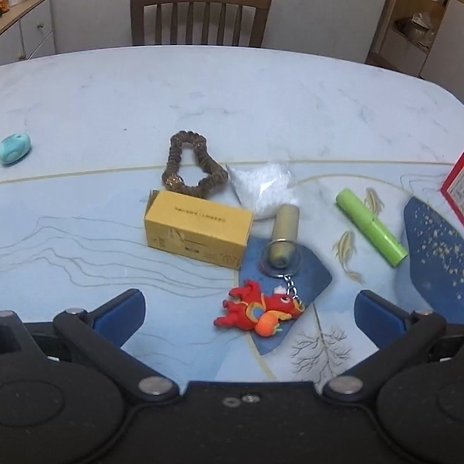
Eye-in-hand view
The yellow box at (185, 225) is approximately 0.041 metres in width.
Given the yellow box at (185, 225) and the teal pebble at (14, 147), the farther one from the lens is the teal pebble.
